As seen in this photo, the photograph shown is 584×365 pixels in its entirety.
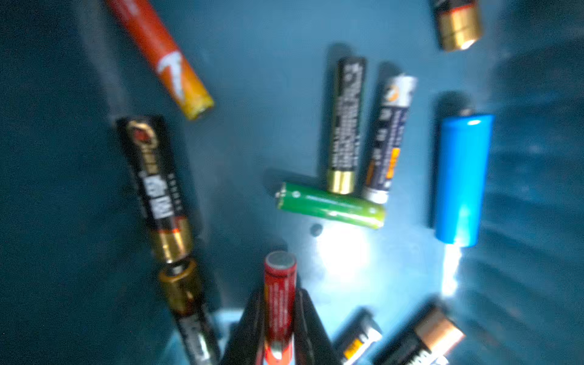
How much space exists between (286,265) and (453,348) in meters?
0.111

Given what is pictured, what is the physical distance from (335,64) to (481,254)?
0.099 m

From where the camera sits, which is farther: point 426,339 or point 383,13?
point 426,339

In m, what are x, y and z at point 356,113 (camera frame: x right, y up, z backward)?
(0.025, 0.023, -0.073)

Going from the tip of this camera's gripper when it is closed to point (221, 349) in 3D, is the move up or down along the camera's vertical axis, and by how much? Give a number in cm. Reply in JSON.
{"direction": "down", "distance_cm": 2.6}

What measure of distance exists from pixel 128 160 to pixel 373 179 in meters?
0.089

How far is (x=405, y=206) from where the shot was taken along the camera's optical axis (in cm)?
9.3

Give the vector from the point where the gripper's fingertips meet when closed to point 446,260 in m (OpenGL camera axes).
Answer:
(0.081, 0.014, -0.007)

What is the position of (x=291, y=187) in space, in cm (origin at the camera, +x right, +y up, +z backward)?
(0.3, -0.2, -7.9)

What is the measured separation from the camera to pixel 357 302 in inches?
4.02

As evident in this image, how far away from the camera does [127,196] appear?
76 mm

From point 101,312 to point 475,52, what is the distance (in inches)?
6.23

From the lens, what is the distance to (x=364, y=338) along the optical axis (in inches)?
3.83

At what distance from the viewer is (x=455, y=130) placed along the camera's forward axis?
7.4cm

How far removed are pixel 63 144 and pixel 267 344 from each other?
0.323ft

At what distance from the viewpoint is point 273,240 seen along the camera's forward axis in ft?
0.292

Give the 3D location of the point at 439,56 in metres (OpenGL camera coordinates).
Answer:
(0.059, 0.045, -0.078)

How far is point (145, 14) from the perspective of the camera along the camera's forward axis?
63 mm

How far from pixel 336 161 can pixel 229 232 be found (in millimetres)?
51

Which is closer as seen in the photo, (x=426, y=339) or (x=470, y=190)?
(x=470, y=190)

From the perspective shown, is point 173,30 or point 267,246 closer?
point 173,30

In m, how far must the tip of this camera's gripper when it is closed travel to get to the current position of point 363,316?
0.044

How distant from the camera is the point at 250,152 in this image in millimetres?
79

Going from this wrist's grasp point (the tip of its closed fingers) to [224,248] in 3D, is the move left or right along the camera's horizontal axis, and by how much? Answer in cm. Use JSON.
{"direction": "left", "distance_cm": 2.6}

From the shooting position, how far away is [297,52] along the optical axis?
0.073 m
